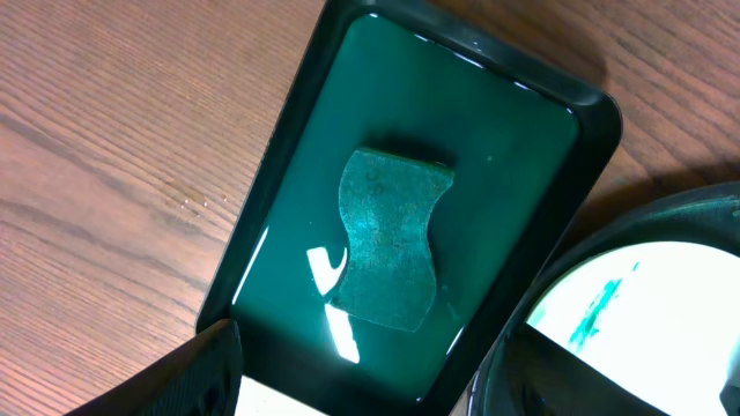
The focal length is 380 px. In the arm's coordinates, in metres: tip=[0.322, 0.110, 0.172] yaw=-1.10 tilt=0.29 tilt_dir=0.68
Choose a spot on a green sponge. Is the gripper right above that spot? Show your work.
Green sponge: at (391, 185)
Going straight down, the gripper lands at: (386, 219)
Offset right in the image: about 0.002 m
Offset up in the image: about 0.022 m
Image right, in the arm's axes = (cos(yaw), sin(yaw)) = (cos(-1.10), sin(-1.10)) = (0.454, -0.891)
Image up, in the arm's axes = (-sin(yaw), cos(yaw)) = (0.891, 0.454)
Move = offset right * image right + offset up * image up = 0.002 * (0.454, -0.891) + 0.022 * (0.891, 0.454) = (0.021, 0.008) m
Goal = tip + move = (0.322, 0.110) + (0.021, 0.008) = (0.343, 0.118) m
Length of the move = sqrt(0.021^2 + 0.008^2) = 0.022 m
Lined up (within 0.02 m)? 0.022 >= 0.02, so no
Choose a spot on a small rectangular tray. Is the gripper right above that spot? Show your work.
Small rectangular tray: at (286, 369)
Going straight down, the gripper lands at: (386, 219)
Offset right in the image: about -0.076 m
Offset up in the image: about -0.122 m
Image right, in the arm's axes = (cos(yaw), sin(yaw)) = (cos(-1.10), sin(-1.10)) = (0.454, -0.891)
Image up, in the arm's axes = (-sin(yaw), cos(yaw)) = (0.891, 0.454)
Move = offset right * image right + offset up * image up = -0.076 * (0.454, -0.891) + (-0.122) * (0.891, 0.454) = (-0.143, 0.012) m
Goal = tip + move = (0.322, 0.110) + (-0.143, 0.012) = (0.179, 0.122) m
Length of the move = sqrt((-0.143)^2 + 0.012^2) = 0.144 m
Lined up (within 0.02 m)? 0.144 >= 0.02, so no
